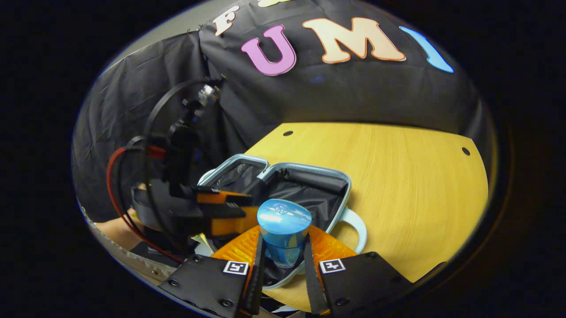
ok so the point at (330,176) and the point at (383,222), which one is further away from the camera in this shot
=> the point at (330,176)
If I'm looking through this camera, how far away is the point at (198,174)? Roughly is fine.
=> 98 centimetres
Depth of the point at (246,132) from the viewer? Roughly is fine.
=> 92 centimetres
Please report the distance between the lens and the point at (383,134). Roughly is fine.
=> 46 centimetres
